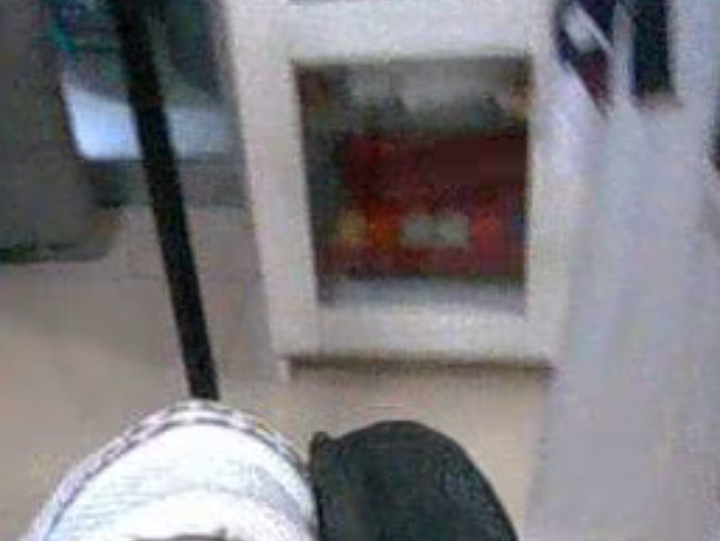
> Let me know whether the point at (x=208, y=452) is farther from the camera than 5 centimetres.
yes
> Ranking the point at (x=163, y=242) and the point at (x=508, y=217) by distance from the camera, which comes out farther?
Between the point at (x=163, y=242) and the point at (x=508, y=217), the greater distance from the camera belongs to the point at (x=508, y=217).
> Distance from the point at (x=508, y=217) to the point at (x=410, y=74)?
The distance of the point at (x=410, y=74) from the point at (x=508, y=217) is about 19.1 centimetres.
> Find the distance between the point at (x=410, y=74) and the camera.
The depth of the point at (x=410, y=74) is 112.0 centimetres.
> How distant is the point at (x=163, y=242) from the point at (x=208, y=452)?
The distance separating the point at (x=208, y=452) and the point at (x=163, y=242) is roughly 65.2 centimetres.
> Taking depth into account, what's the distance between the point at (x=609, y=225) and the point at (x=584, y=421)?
The actual distance between the point at (x=609, y=225) and the point at (x=584, y=421) is close to 12.9 centimetres.
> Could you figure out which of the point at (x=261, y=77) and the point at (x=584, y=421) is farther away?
Comparing the point at (x=584, y=421) and the point at (x=261, y=77), the more distant object is the point at (x=261, y=77).
